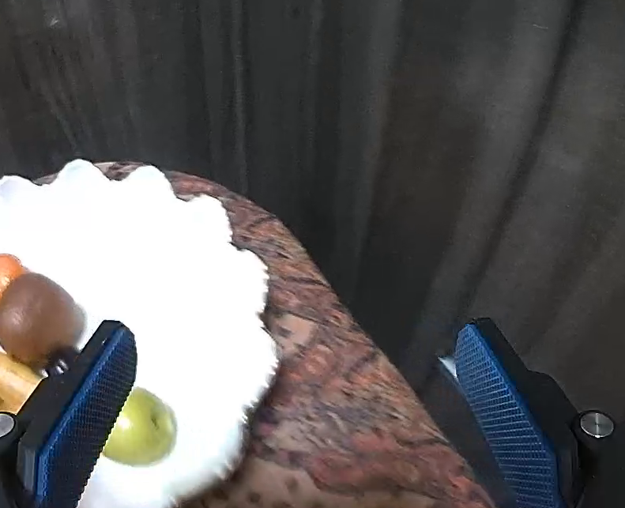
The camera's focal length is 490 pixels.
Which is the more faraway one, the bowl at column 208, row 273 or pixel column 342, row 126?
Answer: pixel column 342, row 126
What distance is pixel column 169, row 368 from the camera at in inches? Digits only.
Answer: 12.1
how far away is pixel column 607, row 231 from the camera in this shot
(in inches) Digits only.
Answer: 8.6
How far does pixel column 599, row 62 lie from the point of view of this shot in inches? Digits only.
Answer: 7.2
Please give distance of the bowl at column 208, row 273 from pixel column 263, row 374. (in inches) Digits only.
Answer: 3.7
